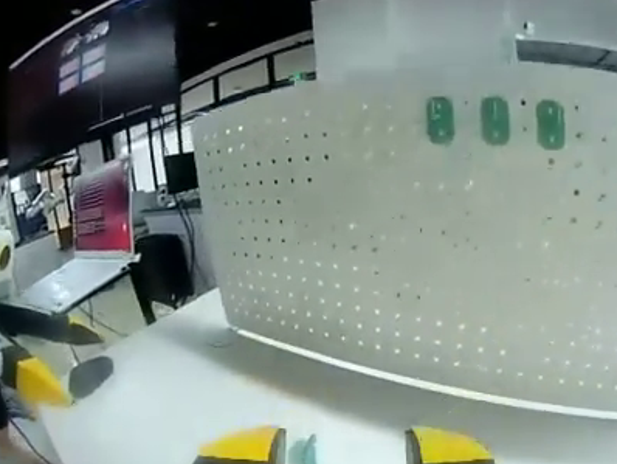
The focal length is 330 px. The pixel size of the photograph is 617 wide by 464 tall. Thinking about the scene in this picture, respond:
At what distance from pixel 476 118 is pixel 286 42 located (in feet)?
13.437

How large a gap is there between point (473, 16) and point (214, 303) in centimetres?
284.8

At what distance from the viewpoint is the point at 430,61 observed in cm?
237.2

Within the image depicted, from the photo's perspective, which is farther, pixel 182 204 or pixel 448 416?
pixel 182 204

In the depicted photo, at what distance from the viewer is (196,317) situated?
2.075ft

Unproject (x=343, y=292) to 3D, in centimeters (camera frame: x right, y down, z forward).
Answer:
(4.2, 7.3, 39.3)

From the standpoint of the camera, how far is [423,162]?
297 mm

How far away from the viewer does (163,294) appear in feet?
8.259

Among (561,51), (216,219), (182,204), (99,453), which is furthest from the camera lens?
(182,204)

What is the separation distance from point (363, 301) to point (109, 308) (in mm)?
3159

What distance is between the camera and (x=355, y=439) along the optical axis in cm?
29.7

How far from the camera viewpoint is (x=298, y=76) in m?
3.761

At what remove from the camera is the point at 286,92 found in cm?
36.4

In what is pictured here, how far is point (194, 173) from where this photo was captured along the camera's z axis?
2872 millimetres

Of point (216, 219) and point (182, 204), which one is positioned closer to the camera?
point (216, 219)

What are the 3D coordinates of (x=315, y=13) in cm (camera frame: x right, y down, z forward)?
(0.9, -211.3, 264.9)

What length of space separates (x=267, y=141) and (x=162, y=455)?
399 mm

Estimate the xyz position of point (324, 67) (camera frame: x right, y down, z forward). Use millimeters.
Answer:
(116, -1526, 2768)

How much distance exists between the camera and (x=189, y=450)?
298 millimetres

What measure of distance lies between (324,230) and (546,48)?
2.255m

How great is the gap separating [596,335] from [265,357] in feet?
1.457

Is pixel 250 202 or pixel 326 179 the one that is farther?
pixel 250 202

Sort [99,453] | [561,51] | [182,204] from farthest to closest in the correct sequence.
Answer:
[182,204] → [561,51] → [99,453]
